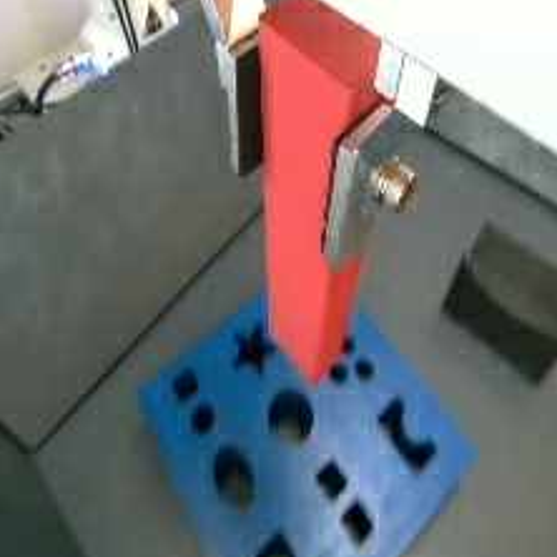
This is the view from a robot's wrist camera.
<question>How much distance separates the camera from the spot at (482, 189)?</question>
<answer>23.1 inches</answer>
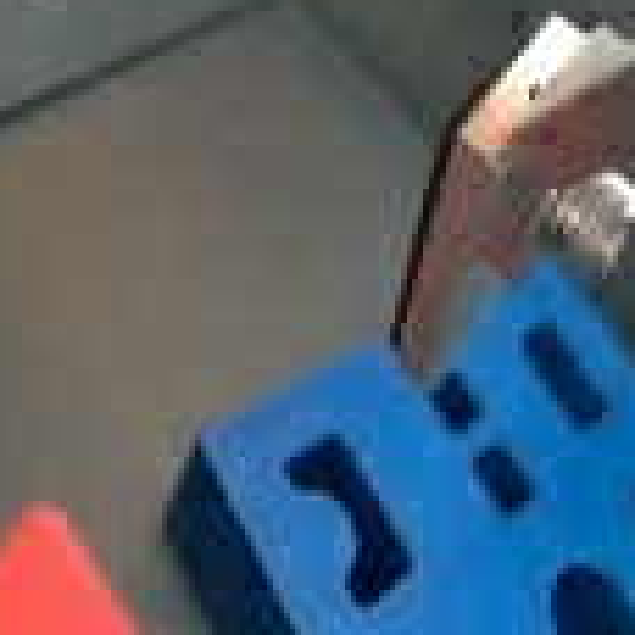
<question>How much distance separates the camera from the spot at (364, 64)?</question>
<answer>23.0 inches</answer>
